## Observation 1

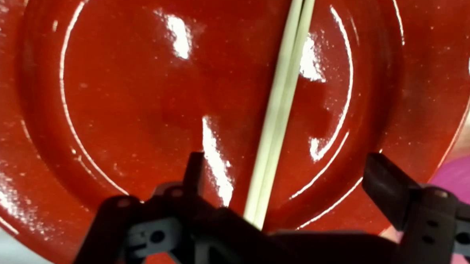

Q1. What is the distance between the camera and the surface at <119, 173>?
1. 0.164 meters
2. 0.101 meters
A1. 1. 0.164 meters

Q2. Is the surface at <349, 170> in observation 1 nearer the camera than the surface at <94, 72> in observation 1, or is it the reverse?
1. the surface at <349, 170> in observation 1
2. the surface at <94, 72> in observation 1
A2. 2. the surface at <94, 72> in observation 1

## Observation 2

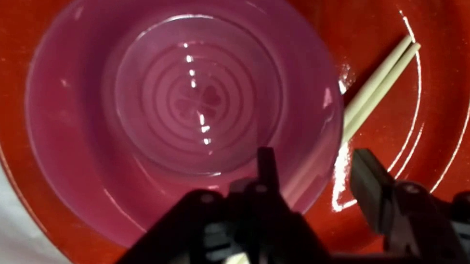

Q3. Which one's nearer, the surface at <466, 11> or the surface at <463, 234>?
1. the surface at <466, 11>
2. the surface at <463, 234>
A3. 2. the surface at <463, 234>

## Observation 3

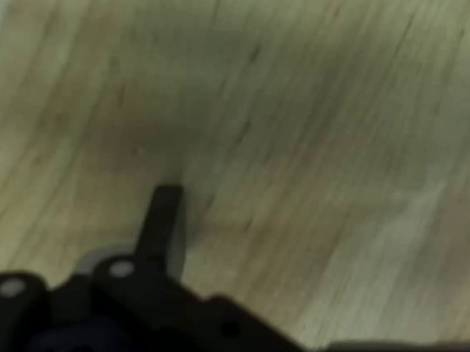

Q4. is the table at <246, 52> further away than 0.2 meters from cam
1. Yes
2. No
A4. 2. No

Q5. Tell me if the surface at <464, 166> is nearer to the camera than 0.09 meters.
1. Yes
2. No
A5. 2. No

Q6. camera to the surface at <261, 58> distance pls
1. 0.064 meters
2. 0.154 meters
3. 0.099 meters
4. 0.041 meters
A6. 2. 0.154 meters

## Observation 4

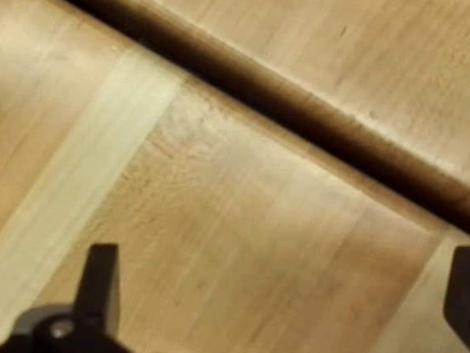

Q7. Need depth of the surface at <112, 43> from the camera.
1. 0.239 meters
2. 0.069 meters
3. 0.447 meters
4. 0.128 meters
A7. 1. 0.239 meters

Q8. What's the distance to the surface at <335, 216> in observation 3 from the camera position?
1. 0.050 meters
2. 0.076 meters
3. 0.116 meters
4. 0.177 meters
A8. 4. 0.177 meters

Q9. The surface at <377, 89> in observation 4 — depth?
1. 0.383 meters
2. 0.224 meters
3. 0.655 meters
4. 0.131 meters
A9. 2. 0.224 meters

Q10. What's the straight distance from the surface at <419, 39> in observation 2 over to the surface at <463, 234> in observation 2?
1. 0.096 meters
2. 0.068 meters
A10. 1. 0.096 meters

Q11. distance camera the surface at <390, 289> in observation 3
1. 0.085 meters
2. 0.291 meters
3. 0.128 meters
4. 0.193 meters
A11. 4. 0.193 meters

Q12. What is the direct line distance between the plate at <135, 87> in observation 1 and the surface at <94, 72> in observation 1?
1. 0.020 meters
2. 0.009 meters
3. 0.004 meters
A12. 1. 0.020 meters

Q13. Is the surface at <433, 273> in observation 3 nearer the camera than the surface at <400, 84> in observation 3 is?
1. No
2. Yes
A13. 1. No

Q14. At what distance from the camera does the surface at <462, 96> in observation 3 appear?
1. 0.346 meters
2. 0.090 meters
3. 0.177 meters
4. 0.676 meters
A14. 3. 0.177 meters

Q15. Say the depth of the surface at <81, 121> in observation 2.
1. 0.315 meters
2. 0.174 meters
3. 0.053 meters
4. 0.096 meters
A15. 2. 0.174 meters

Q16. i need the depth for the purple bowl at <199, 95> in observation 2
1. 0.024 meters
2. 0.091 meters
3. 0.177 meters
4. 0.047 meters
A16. 3. 0.177 meters

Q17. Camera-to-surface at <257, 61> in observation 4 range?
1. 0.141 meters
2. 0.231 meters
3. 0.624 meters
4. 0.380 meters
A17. 2. 0.231 meters

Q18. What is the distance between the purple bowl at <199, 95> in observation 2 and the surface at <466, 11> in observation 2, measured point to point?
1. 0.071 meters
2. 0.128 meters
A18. 2. 0.128 meters

